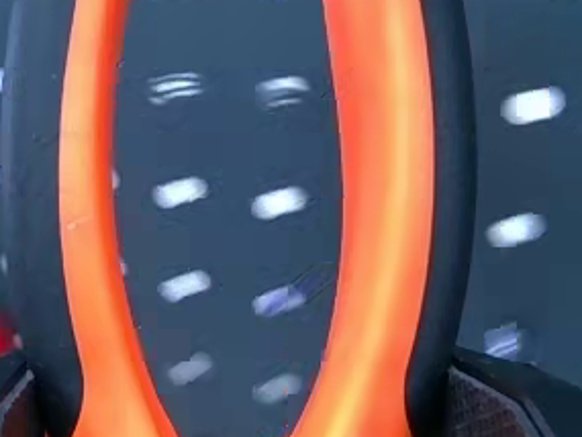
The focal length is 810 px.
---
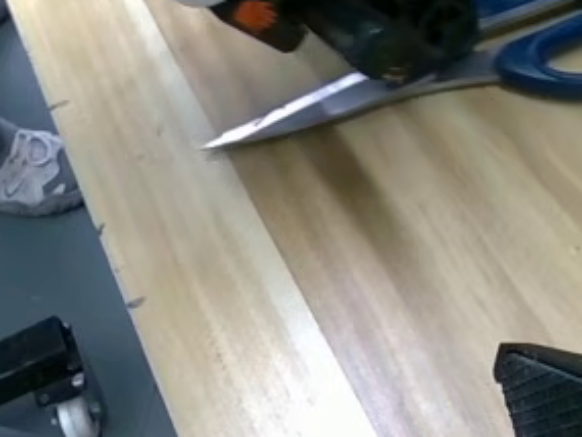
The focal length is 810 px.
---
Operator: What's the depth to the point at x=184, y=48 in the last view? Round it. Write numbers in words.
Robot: Thirteen inches.
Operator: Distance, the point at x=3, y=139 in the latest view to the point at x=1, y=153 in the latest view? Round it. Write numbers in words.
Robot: One inch.
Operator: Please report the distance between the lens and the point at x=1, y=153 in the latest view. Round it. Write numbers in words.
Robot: Forty-eight inches.
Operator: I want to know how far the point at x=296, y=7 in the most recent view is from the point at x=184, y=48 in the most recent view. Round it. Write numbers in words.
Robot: Four inches.
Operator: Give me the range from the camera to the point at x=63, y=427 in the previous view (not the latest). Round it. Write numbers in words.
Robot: Three inches.
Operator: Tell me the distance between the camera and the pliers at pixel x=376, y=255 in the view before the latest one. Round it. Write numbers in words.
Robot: Three inches.
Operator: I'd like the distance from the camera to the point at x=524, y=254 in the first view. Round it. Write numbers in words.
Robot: Six inches.
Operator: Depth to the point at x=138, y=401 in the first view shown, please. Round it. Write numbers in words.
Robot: Three inches.
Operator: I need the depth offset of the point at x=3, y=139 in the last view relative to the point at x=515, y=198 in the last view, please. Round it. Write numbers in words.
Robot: Thirty-seven inches.
